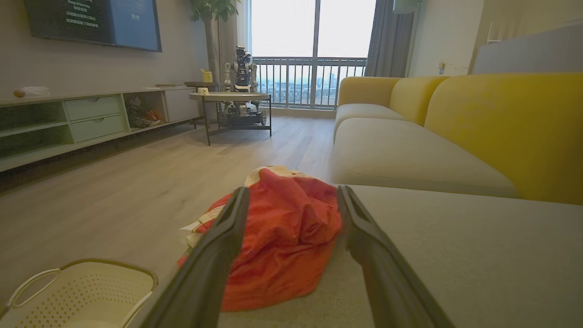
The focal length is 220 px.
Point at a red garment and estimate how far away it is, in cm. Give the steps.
Location: (294, 222)
Edges: (272, 305), (302, 177)
Size in the image = √((302 − 272)² + (305 − 177)²) = 131 px
Physical size ≈ 15.6 cm
Depth = focal length × physical size ÷ size in the image = 220 × 15.6 ÷ 131 = 26.2 cm
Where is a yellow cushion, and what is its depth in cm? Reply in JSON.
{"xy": [508, 115], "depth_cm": 78.8}
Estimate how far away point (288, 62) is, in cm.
394.3
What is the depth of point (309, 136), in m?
2.613
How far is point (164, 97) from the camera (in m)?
2.248
